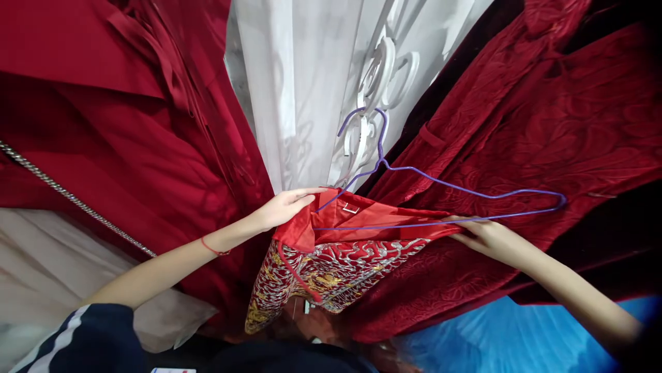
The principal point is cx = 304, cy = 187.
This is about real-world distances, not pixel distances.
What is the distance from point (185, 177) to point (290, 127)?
369 millimetres

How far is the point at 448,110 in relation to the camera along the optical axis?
0.324m

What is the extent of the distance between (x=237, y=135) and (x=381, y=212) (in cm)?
39.7

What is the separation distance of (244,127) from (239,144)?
0.071 meters

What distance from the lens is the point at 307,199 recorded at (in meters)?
0.270

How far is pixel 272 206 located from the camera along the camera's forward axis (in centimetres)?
23.3

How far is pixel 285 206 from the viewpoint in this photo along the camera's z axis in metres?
0.236

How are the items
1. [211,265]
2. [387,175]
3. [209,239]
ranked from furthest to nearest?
1. [211,265]
2. [387,175]
3. [209,239]

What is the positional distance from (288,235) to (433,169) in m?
0.291

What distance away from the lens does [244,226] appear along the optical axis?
8.64 inches

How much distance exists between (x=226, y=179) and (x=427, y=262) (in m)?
0.541

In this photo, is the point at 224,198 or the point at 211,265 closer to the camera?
the point at 224,198

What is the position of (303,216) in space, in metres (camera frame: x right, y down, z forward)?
(-0.001, 0.060, 0.254)

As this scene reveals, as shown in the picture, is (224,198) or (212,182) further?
(224,198)

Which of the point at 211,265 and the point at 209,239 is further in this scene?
the point at 211,265

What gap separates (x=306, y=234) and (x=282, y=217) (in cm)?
5.3

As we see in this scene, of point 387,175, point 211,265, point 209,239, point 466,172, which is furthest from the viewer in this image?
point 211,265

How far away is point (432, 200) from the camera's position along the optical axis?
0.346 metres

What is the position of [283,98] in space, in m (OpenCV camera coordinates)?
(-0.054, -0.315, 0.437)

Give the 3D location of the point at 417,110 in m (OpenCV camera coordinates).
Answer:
(0.280, -0.252, 0.403)

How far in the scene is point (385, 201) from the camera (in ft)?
1.404

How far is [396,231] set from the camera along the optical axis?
14.61 inches

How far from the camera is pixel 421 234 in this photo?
0.298m
